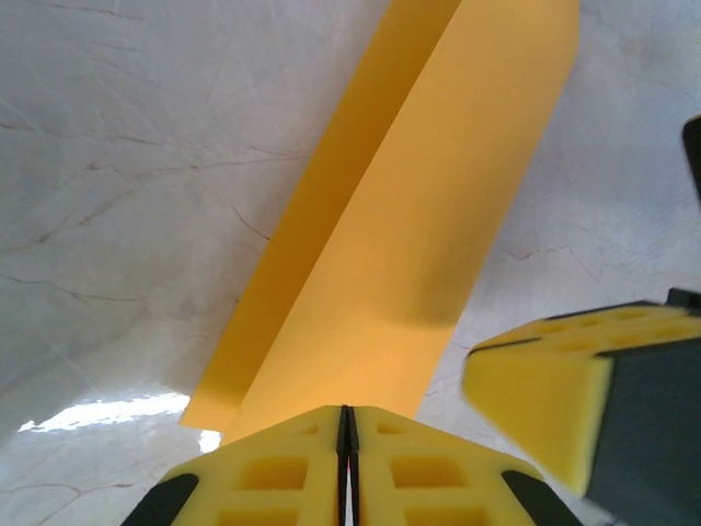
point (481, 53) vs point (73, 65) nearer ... Point (73, 65)
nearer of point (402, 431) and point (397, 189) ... Point (402, 431)
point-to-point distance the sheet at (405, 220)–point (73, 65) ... 96 mm
